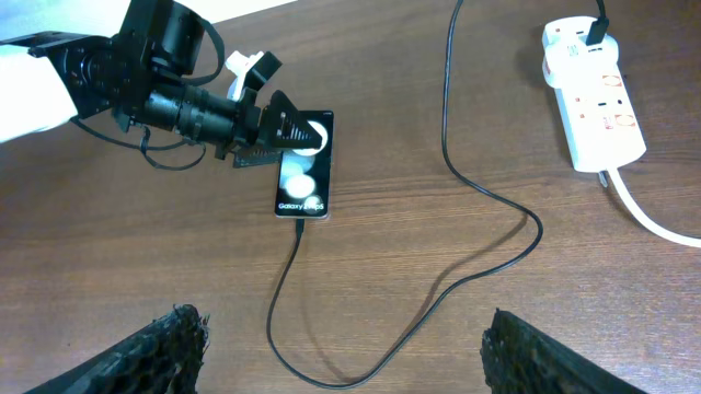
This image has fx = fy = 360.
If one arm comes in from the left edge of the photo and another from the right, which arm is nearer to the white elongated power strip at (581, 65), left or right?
right
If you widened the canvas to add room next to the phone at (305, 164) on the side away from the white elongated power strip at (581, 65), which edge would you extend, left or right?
left
